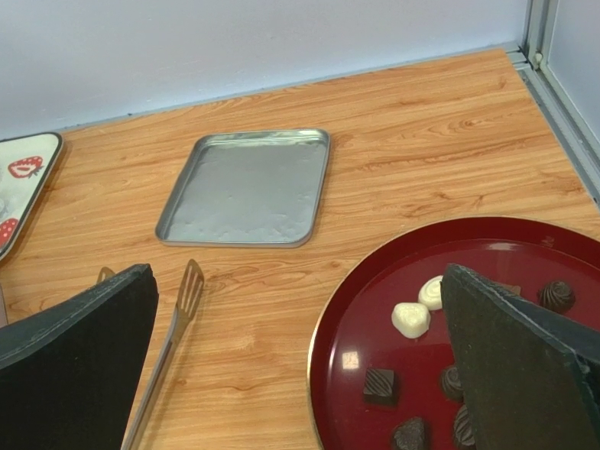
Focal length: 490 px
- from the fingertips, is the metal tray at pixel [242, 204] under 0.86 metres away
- yes
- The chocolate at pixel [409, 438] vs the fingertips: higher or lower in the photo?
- The chocolate at pixel [409, 438] is lower in the photo.
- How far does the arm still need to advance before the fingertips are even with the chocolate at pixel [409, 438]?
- Looks like 0.024 metres.
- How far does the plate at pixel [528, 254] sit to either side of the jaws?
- Just about 0.214 metres to the right.
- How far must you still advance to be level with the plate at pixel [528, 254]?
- The plate at pixel [528, 254]: 0.187 metres.
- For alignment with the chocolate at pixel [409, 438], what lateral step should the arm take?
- 0.081 metres to the right to line up with the chocolate at pixel [409, 438].
